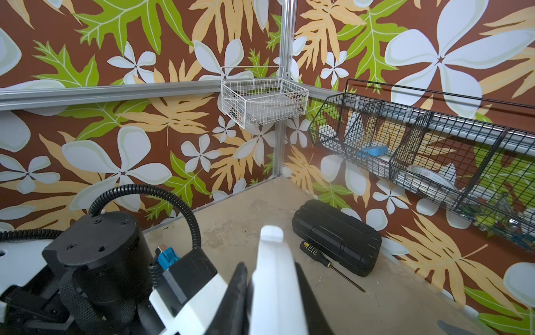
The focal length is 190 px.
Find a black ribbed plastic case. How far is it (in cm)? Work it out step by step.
Pixel: (337, 232)
Edge pixels: (325, 254), (349, 216)
Apparent size = √((349 - 325)² + (254 - 216)²) = 45 px
Physical size ≈ 14.0 cm
Distance from the camera = focal length · physical size / apparent size = 190 · 14.0 / 45 = 59.1 cm
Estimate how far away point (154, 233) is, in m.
0.615
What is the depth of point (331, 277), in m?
0.511
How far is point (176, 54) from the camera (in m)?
0.513
